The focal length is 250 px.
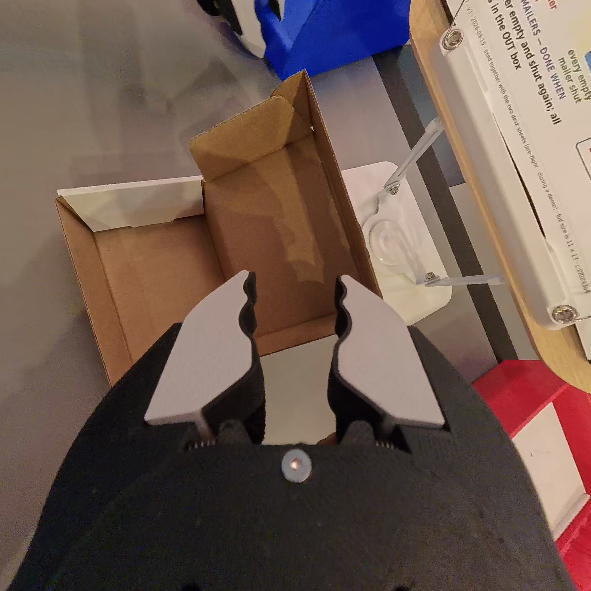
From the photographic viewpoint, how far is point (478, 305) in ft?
1.265

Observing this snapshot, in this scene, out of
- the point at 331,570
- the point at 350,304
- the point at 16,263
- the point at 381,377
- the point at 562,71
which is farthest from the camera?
the point at 16,263

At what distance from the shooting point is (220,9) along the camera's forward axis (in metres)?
0.232

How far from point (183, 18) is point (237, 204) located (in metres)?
0.278

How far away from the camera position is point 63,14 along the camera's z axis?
0.827 feet

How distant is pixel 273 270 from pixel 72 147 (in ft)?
0.760

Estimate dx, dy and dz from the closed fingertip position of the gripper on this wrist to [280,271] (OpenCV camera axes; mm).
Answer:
(-13, -10, 60)

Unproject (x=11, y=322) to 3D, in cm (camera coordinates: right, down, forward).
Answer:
(-23.3, 2.2, 20.4)

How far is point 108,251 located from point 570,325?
376 mm

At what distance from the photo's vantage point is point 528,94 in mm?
159

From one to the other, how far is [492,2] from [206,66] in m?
0.283

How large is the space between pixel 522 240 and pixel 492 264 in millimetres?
308

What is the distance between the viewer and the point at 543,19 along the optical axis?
0.500ft

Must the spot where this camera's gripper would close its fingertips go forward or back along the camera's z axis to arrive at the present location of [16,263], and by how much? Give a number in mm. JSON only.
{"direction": "forward", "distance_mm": 67}

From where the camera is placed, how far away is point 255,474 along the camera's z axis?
48 mm

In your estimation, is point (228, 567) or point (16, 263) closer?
point (228, 567)

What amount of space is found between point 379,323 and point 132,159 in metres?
0.296

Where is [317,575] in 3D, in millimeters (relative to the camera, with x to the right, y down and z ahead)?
(3, 42, 37)

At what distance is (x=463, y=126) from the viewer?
173 mm

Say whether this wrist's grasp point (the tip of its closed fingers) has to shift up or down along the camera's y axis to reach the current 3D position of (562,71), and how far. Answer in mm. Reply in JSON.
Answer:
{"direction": "up", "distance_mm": 128}

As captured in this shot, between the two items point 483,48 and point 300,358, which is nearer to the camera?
point 483,48

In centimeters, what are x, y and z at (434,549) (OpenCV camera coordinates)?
(2.2, 4.1, 4.0)

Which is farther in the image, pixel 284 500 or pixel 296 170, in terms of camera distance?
pixel 296 170

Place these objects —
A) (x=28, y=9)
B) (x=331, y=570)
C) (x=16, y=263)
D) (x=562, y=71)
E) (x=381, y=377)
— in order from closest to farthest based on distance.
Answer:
1. (x=331, y=570)
2. (x=381, y=377)
3. (x=562, y=71)
4. (x=16, y=263)
5. (x=28, y=9)

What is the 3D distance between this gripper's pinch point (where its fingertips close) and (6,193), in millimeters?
273

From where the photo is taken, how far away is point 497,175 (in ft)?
0.526

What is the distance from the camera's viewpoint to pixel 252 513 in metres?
0.043
